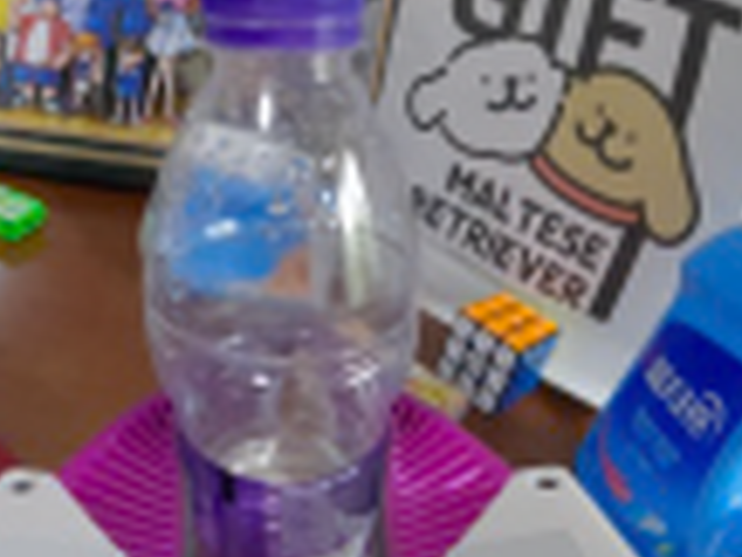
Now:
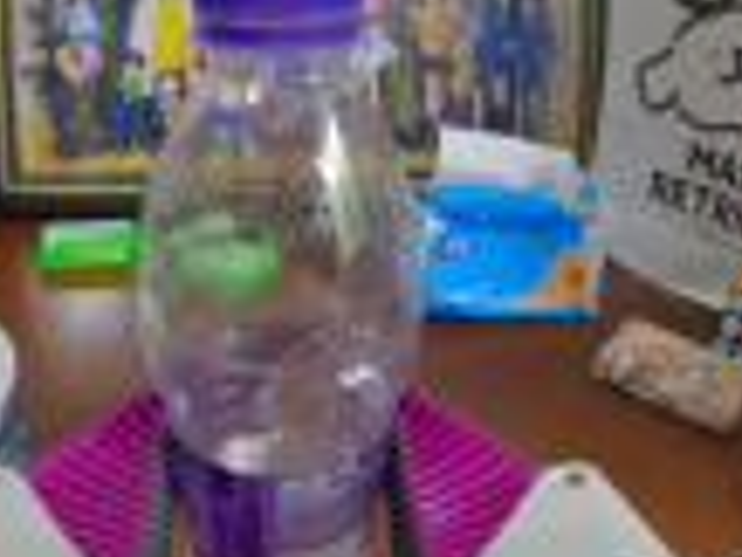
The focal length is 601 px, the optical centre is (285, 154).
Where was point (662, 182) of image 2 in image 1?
[420, 197]
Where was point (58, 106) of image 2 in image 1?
out of view
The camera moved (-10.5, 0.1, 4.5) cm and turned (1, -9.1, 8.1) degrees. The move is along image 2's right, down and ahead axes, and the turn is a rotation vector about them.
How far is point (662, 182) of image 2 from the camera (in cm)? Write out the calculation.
In image 1: (420, 197)
Lens distortion: too large to triangulate
Depth by eye ≈ 39.0 cm
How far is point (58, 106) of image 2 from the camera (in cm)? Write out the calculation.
In image 1: out of view, so can't triangulate
Depth by eye ≈ 52.6 cm
